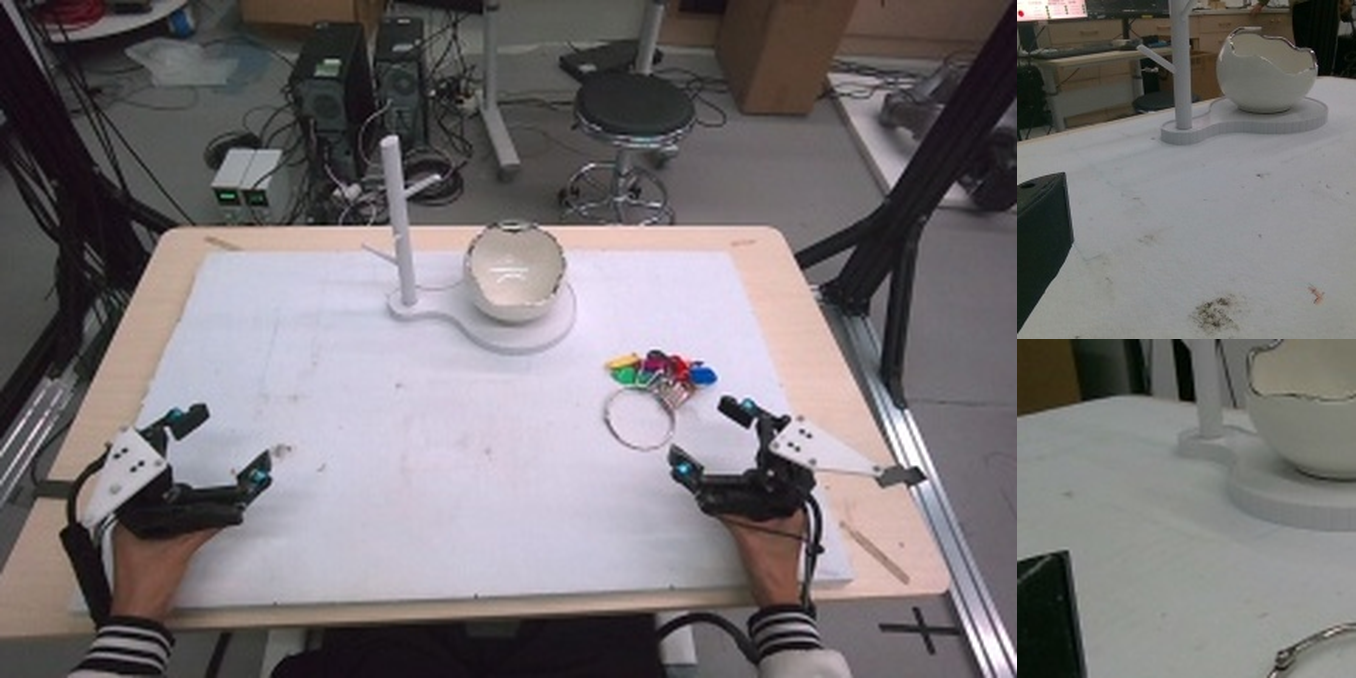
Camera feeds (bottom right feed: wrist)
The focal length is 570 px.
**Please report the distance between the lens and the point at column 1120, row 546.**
The range from the camera to the point at column 1120, row 546 is 33.0cm.

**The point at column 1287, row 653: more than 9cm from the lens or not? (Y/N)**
Y.

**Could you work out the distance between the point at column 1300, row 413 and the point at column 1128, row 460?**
The distance from the point at column 1300, row 413 to the point at column 1128, row 460 is 20.6cm.

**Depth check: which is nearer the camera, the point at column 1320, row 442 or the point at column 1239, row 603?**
Of the point at column 1239, row 603 and the point at column 1320, row 442, the one nearer the lens is the point at column 1239, row 603.

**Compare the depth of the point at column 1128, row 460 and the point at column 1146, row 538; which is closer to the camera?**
Of the point at column 1128, row 460 and the point at column 1146, row 538, the camera is closer to the point at column 1146, row 538.

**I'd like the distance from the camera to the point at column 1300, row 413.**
The range from the camera to the point at column 1300, row 413 is 32.0cm.

